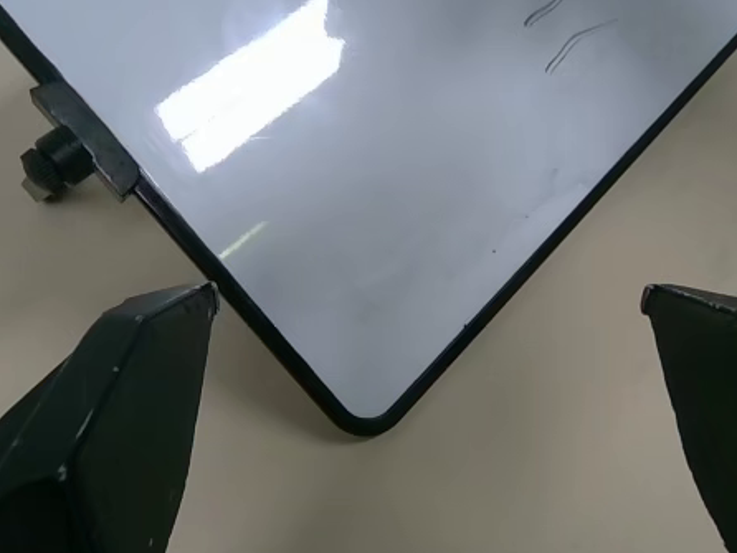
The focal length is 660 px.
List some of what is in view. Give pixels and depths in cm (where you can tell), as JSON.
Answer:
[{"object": "drawings", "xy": [556, 2], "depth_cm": 19.5}, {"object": "small black side knob", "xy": [48, 164]}]

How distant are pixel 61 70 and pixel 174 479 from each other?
3.69 inches

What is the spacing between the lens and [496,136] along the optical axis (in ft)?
0.587

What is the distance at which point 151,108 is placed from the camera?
5.56 inches

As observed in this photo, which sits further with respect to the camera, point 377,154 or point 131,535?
point 377,154

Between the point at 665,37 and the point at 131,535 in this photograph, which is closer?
the point at 131,535

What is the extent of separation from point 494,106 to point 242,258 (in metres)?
0.084

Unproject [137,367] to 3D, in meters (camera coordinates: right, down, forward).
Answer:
(-0.025, 0.010, 0.072)

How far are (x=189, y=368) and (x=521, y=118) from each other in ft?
0.421

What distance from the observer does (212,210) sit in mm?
144

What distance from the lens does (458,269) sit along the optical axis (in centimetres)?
16.9

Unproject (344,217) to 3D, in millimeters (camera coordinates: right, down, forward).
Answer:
(-6, -14, 157)

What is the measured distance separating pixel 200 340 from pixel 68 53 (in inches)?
3.02

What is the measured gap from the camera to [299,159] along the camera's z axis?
0.507 ft

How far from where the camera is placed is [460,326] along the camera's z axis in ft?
0.548

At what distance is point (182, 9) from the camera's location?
0.482 ft

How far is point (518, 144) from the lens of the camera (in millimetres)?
182

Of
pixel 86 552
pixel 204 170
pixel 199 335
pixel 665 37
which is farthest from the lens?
pixel 665 37
